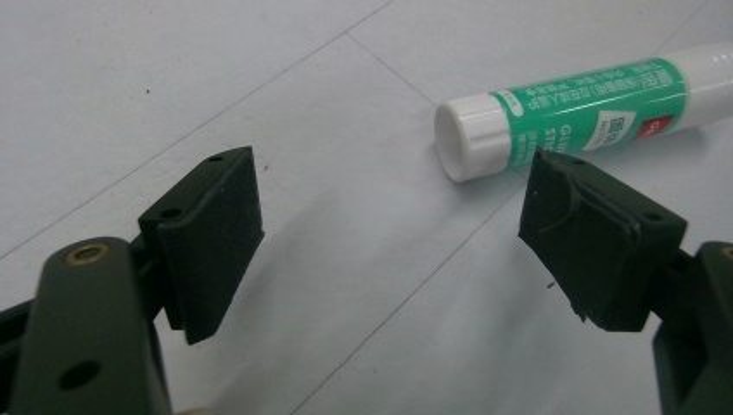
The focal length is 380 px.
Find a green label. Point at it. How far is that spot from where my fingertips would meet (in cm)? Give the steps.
Where the fingertips would meet: pixel (383, 191), depth ~ 10.8 cm
Green label: pixel (593, 109), depth ~ 10.7 cm
Ahead = object depth - fingertip depth = 10.7 - 10.8 = -0.1 cm
Right of the fingertips ~ 6.1 cm
Down from the fingertips ~ -2.4 cm
Total distance = sqrt(ahead**2 + right**2 + down**2) = sqrt((-0.1)**2 + 6.1**2 + (-2.4)**2) = 6.6 cm
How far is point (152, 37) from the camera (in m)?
0.15
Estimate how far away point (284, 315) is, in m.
0.11
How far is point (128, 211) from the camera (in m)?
0.12
